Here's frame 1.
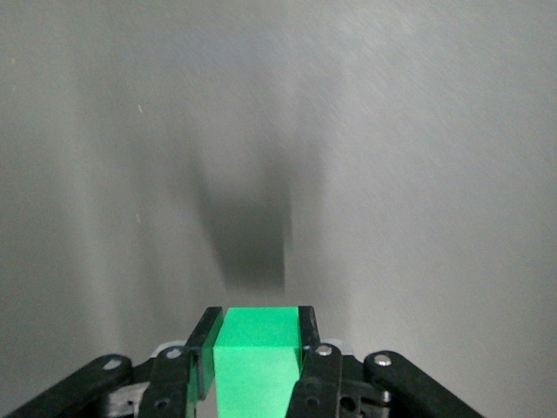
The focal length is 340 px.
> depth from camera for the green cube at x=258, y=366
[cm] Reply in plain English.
It's roughly 12.6cm from the lens.
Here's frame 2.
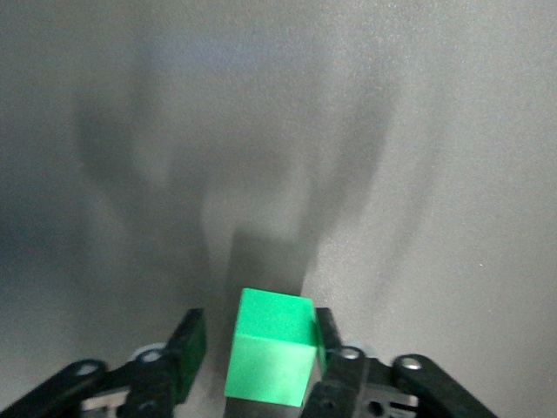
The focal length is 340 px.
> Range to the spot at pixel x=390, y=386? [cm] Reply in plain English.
Depth: 10.5cm.
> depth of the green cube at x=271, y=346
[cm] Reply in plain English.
I'd estimate 14.6cm.
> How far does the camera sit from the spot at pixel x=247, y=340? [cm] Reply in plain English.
It's about 14.5cm away.
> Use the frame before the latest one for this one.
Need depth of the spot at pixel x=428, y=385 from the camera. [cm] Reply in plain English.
That's 9.6cm.
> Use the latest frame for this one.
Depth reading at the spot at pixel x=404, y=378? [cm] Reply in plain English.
Close to 10.1cm.
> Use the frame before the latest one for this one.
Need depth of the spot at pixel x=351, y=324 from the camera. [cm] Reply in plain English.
19.3cm, roughly.
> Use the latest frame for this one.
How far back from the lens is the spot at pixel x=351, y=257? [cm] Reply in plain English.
I'd say 18.3cm.
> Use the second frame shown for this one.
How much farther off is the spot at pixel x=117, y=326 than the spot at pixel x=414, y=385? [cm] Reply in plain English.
Roughly 10.3cm farther from the camera.
